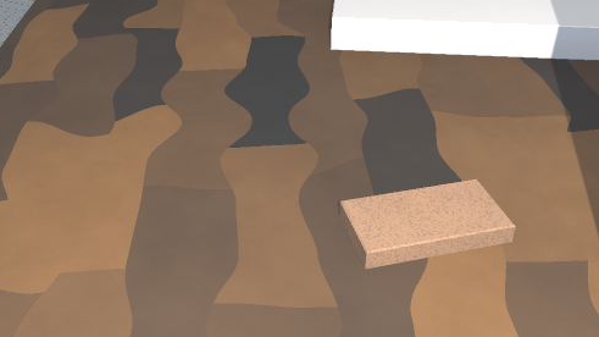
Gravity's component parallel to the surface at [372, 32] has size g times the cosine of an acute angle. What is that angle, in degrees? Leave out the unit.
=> 0
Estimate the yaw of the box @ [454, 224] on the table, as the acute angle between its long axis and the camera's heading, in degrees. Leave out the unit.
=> 75
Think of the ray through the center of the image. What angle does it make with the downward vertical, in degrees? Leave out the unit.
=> 55
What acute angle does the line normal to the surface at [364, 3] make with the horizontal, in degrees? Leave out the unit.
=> 90
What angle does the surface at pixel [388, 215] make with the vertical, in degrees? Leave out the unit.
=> 90
